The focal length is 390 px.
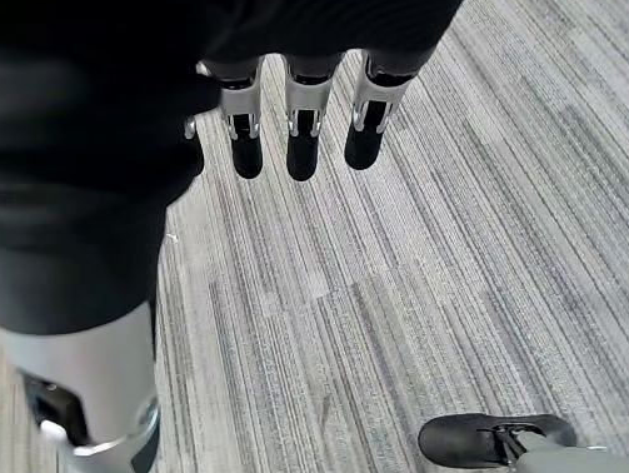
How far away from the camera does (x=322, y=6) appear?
0.074 metres

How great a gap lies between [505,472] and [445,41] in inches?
27.50

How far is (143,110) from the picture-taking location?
0.179 feet

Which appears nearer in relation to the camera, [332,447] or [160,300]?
[332,447]

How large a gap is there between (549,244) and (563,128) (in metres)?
0.188

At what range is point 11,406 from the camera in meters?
0.863

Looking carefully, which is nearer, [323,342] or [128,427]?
[128,427]

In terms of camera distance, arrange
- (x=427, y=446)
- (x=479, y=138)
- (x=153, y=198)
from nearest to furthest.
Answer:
(x=153, y=198) → (x=427, y=446) → (x=479, y=138)

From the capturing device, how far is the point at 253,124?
0.161 metres

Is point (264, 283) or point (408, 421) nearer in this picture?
point (408, 421)

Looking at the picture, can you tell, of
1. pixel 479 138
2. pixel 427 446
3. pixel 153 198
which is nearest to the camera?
pixel 153 198

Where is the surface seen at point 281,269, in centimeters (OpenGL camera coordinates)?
(-6.0, -6.1, -72.0)

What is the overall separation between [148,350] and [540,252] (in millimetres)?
649

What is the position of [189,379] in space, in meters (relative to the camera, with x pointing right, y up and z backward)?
(-0.239, -0.274, -0.717)

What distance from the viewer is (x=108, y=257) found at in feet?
0.192

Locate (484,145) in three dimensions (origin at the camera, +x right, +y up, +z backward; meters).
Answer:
(0.271, 0.145, -0.690)

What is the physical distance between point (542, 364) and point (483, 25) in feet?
1.881

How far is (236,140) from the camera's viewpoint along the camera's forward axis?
168mm

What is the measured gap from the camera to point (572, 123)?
0.666 m

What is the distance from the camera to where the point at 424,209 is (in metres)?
0.681

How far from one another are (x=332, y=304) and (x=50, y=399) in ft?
2.033

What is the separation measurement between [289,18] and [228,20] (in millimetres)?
16

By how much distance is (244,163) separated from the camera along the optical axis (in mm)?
181
